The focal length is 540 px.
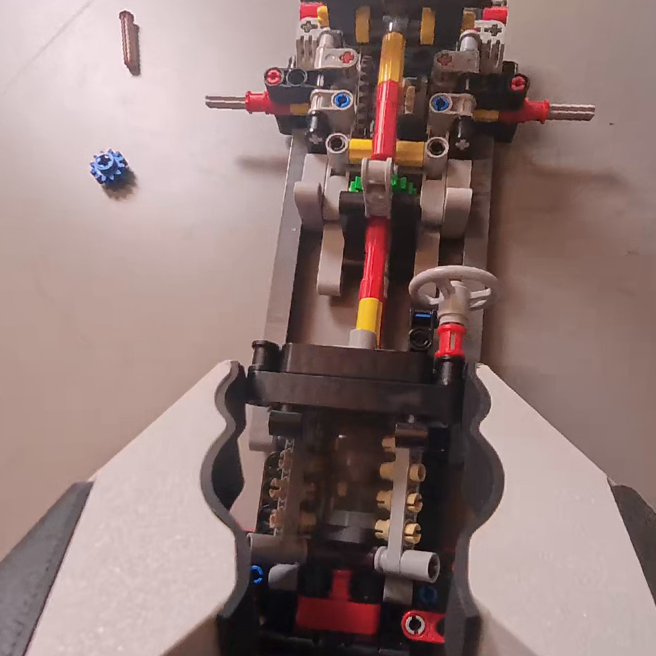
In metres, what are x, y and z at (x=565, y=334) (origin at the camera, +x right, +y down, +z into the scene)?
(0.082, 0.004, 0.183)

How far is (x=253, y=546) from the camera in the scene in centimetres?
13.6

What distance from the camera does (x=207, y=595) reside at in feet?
0.224

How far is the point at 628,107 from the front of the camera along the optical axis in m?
0.211

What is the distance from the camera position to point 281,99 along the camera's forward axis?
0.658ft

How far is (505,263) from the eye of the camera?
7.68 inches

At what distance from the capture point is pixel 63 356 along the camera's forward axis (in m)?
0.203

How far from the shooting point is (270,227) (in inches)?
8.34

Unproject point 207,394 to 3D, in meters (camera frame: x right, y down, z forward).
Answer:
(-0.026, 0.016, 0.116)

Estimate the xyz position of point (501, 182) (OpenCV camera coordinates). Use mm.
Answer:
(64, -50, 206)

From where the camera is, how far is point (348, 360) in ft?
0.448

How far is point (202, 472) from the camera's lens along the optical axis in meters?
0.092
